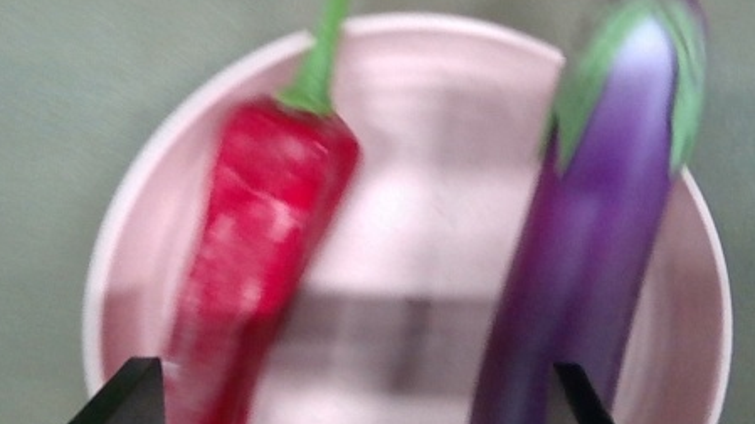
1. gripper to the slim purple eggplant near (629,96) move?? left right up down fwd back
Travel 61 mm right, 76 mm up and 16 mm back.
